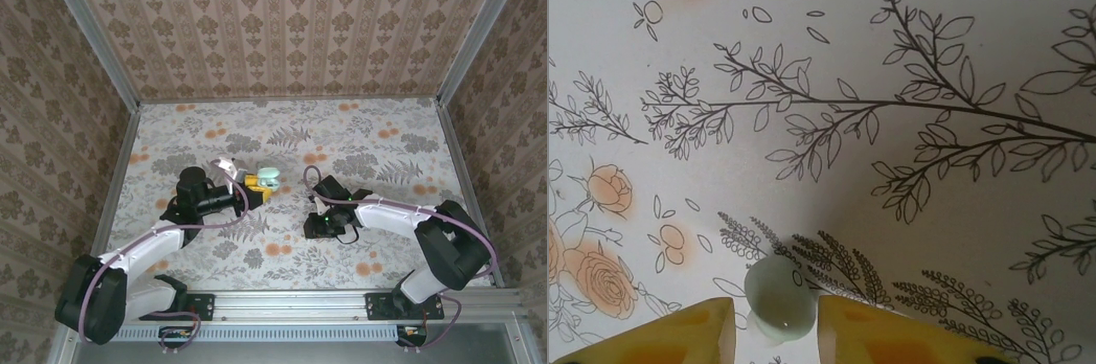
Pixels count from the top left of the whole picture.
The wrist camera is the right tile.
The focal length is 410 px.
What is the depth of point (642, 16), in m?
0.106
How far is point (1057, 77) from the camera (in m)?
0.072
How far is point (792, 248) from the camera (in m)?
0.107
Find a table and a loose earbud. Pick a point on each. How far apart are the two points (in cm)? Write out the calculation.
Table: pixel (905, 13), depth ≈ 8.0 cm
Loose earbud: pixel (779, 299), depth ≈ 10.2 cm
Offset in the image plane ≈ 6.8 cm
Depth offset = 10.2 - 8.0 = 2.2 cm
Total distance = sqrt(offset in the image plane^2 + depth offset^2) = sqrt(6.8^2 + 2.2^2) = 7.1 cm
